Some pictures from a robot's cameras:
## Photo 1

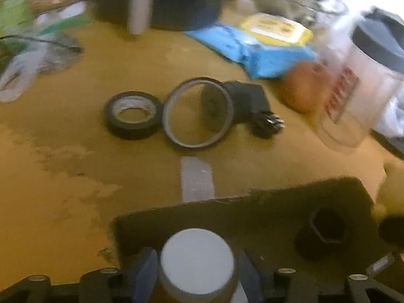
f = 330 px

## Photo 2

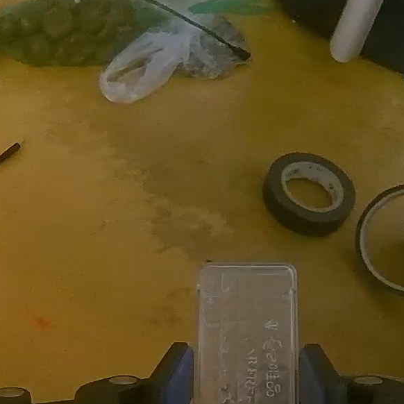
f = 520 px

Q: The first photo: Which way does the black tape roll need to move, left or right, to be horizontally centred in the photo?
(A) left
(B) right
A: (B) right
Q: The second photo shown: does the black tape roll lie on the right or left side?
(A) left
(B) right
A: (B) right
